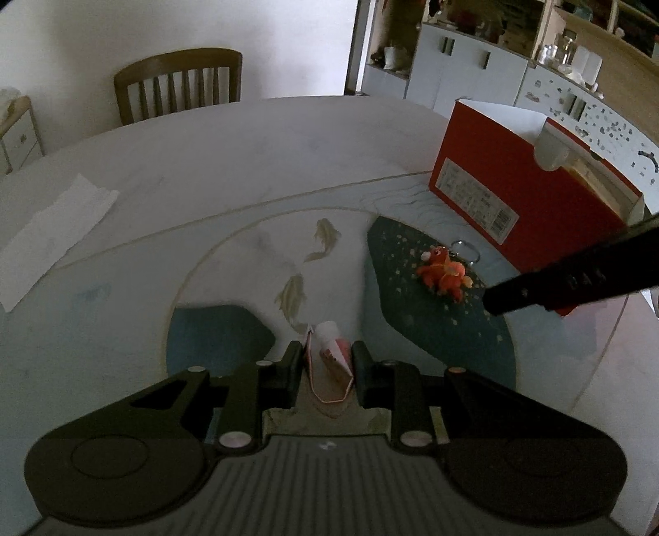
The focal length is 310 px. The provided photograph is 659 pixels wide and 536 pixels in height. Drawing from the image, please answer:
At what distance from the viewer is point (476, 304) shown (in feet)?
0.727

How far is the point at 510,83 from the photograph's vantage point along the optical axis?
145.2 centimetres

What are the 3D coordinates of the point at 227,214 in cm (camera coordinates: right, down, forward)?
(-8.6, -5.2, 25.6)

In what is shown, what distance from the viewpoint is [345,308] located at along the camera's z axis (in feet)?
0.680

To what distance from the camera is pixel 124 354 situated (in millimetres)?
160

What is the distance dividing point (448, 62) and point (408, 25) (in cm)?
75.0

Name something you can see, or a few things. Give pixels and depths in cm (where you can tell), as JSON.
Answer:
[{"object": "orange-red plush keychain", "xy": [443, 270], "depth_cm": 22.1}, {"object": "wooden chair", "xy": [181, 83], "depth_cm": 84.6}, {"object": "white paper", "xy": [54, 231]}, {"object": "koi-patterned table mat", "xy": [255, 264], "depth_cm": 22.2}]

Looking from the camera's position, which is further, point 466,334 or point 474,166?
point 474,166

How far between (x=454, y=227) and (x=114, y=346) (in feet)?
1.006

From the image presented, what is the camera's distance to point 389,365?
10.3cm

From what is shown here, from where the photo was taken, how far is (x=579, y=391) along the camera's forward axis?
17.4cm

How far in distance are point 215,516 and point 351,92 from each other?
130.51 inches

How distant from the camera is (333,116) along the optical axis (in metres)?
0.433

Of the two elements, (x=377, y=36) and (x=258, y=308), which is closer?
(x=258, y=308)

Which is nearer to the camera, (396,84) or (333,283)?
(333,283)

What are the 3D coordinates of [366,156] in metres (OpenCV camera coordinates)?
(0.049, -0.145, 0.357)

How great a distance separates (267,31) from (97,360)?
1.190 meters

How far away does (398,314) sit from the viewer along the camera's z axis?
0.681ft
